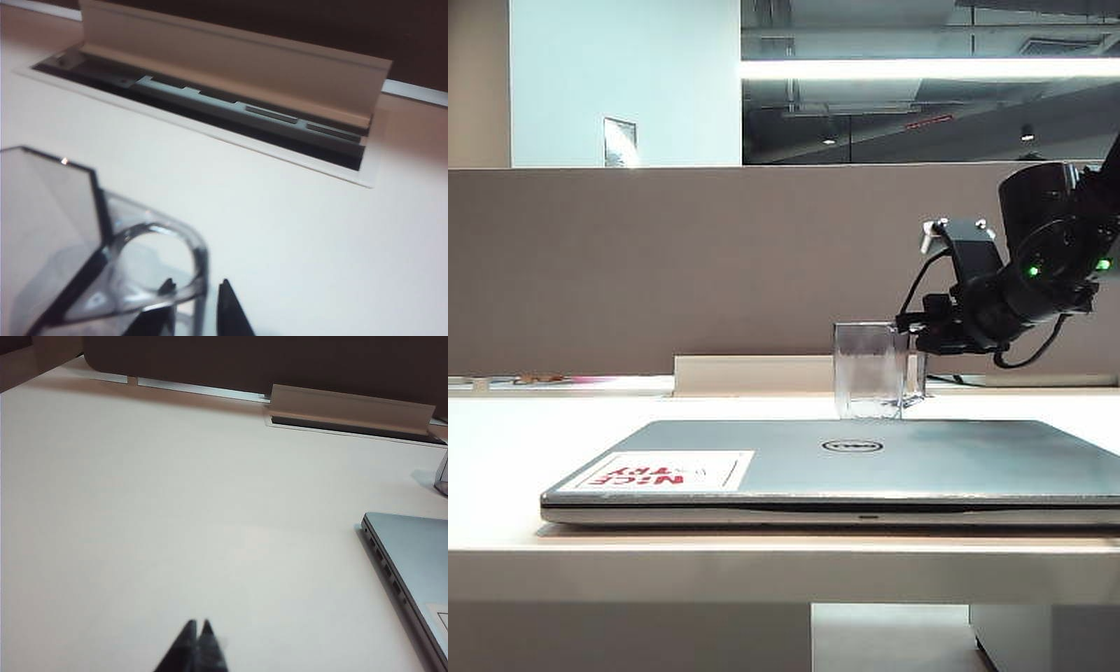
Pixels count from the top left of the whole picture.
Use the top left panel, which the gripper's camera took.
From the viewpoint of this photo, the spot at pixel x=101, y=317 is 0.171 metres away.
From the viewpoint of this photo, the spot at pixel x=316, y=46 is 0.300 metres away.
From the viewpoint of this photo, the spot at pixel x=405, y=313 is 0.176 metres away.
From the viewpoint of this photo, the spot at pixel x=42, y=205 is 0.225 metres away.
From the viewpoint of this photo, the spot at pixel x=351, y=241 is 0.209 metres away.
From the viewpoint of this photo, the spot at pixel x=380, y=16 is 0.289 metres away.
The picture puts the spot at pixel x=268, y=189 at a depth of 0.241 metres.
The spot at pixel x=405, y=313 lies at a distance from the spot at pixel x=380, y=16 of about 0.248 metres.
